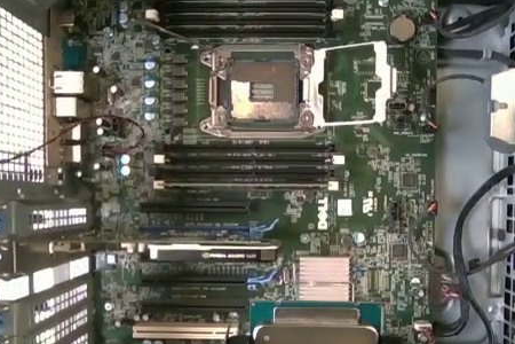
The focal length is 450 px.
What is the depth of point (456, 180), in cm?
38.8
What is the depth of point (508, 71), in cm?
29.1
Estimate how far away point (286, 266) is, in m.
0.38
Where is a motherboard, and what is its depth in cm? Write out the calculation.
Position in the image: (258, 139)
Edges: (85, 176), (433, 172)
Span in the image = sqrt((433 - 85)^2 + (176 - 172)^2) = 348 px
Actual span: about 28.9 cm
Distance from the camera = focal length * actual span / span in the image = 450 * 28.9 / 348 = 37.4 cm
